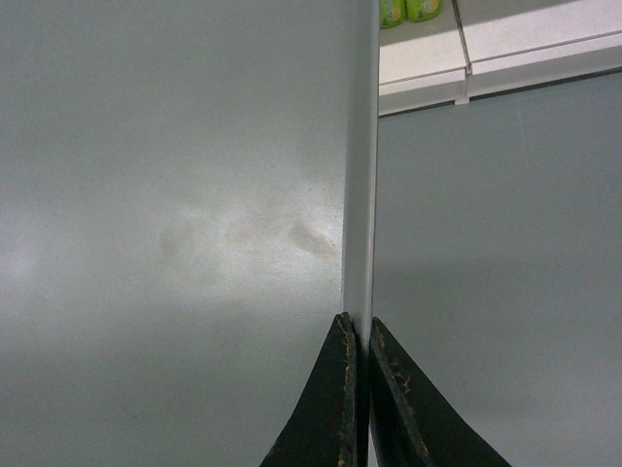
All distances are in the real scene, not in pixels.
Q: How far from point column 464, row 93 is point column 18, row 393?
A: approximately 1.177 m
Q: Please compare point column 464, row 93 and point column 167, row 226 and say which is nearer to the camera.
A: point column 167, row 226
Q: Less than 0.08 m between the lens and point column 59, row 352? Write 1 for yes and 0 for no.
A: 0
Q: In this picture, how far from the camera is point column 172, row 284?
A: approximately 0.117 m
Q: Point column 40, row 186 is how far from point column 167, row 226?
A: approximately 0.054 m
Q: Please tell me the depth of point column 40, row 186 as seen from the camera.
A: approximately 0.136 m
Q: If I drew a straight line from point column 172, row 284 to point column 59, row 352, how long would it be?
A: approximately 0.044 m
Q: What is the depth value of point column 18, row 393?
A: approximately 0.129 m
